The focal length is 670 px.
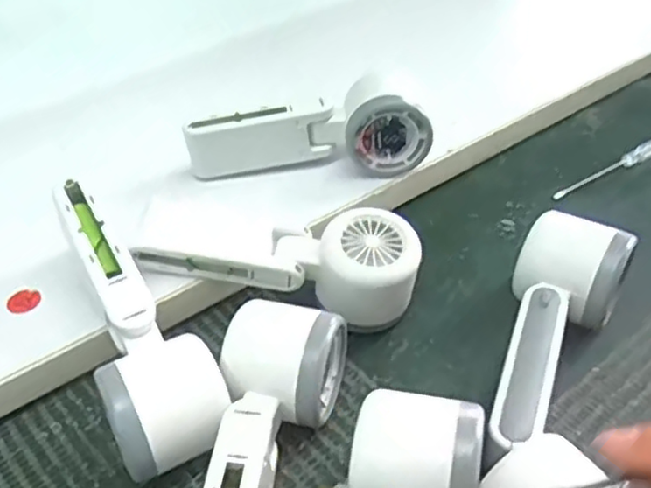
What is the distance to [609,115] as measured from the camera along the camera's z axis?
0.567 metres

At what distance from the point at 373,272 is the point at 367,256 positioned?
10mm

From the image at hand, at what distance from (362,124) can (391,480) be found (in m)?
0.241

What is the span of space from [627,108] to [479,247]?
22.4 centimetres

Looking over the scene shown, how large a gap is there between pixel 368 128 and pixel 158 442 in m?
0.247

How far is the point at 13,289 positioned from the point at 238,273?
0.135m

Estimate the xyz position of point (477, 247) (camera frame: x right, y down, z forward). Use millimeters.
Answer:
(104, 3, 459)

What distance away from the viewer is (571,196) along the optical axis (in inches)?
19.48

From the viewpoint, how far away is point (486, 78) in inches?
54.43

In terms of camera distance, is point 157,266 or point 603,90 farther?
point 603,90

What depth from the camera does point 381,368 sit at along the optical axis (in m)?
0.384

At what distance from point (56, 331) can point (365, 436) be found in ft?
0.614

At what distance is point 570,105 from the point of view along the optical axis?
1.880ft

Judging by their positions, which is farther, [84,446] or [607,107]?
[607,107]

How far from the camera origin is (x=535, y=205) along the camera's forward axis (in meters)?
0.489

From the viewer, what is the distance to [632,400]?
0.365m

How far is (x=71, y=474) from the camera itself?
13.32 inches

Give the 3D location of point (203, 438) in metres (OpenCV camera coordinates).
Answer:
(-0.058, 0.092, 0.315)

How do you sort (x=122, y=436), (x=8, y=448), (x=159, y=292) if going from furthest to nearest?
1. (x=159, y=292)
2. (x=8, y=448)
3. (x=122, y=436)

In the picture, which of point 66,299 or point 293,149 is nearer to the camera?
point 66,299

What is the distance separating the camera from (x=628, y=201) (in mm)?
490

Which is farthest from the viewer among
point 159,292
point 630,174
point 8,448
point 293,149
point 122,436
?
point 630,174

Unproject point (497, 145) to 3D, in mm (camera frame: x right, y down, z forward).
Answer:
(135, -78, 530)
